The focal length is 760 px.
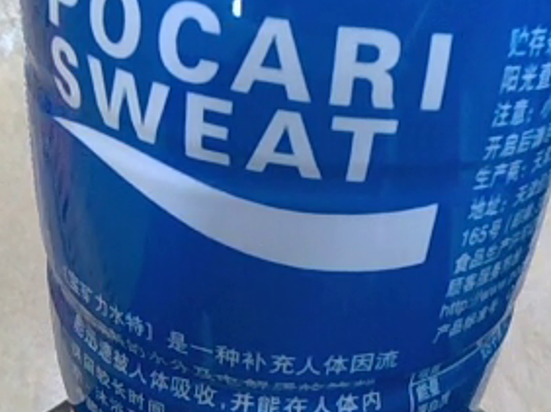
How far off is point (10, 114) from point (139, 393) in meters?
0.189

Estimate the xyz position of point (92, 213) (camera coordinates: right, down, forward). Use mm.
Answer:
(-20, 1, 84)

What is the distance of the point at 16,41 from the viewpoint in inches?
10.26

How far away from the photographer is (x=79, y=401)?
0.107 metres

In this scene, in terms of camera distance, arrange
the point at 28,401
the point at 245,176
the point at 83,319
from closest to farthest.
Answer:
the point at 245,176
the point at 83,319
the point at 28,401

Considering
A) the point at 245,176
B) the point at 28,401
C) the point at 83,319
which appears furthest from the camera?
the point at 28,401

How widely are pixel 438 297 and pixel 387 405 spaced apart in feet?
0.052

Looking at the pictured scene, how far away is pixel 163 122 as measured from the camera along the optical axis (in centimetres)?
7.3

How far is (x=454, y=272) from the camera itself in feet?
0.272

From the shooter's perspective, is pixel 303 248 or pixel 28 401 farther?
pixel 28 401

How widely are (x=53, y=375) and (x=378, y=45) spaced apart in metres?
0.217

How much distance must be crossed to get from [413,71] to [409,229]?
0.054 feet

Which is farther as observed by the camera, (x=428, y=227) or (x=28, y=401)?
(x=28, y=401)

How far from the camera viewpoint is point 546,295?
0.265 m

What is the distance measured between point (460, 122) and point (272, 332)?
29 mm

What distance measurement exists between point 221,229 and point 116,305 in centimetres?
1.9

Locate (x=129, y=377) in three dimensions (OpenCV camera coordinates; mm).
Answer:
(-18, 21, 92)

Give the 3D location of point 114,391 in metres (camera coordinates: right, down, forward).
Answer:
(-0.020, 0.023, 0.095)

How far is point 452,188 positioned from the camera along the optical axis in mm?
76

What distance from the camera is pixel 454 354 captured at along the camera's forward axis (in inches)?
3.61

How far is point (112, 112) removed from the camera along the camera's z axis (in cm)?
7.6

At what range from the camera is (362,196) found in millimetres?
74
